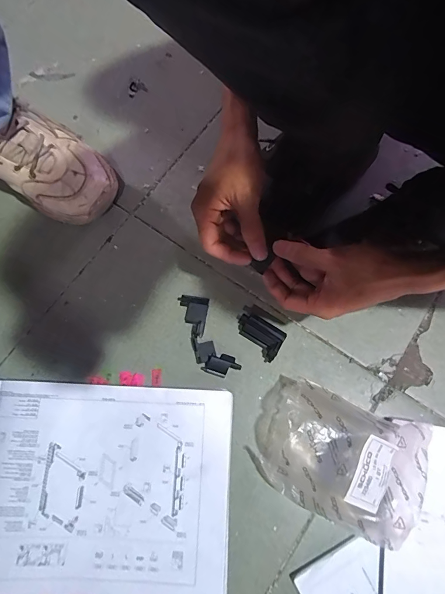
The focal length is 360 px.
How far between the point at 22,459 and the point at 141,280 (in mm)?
240

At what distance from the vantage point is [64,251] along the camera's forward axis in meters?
0.49

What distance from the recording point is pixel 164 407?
0.41 meters

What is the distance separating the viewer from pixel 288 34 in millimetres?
194

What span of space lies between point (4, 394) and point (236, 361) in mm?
264

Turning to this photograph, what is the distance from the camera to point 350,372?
43.9cm

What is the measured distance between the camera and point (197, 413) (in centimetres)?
40.7

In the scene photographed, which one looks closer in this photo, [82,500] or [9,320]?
[82,500]

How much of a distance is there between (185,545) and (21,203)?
1.562 feet

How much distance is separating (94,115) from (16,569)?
577mm

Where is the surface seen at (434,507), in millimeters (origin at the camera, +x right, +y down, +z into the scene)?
(225, 224, 388)

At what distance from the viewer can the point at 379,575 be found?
0.36 m

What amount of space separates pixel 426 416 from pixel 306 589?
0.22 m

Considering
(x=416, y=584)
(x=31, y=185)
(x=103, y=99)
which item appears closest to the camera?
(x=416, y=584)

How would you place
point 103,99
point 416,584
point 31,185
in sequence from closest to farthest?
point 416,584 < point 31,185 < point 103,99

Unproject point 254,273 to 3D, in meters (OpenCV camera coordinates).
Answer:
(0.042, -0.031, 0.477)

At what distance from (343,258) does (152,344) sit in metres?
0.25

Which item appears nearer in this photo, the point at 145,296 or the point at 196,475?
the point at 196,475

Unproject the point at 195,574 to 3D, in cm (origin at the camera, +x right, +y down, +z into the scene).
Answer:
(-2.6, 27.4, 36.0)

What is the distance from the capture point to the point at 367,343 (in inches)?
17.56

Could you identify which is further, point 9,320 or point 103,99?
point 103,99

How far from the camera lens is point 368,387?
431 mm

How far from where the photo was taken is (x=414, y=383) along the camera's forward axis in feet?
1.41
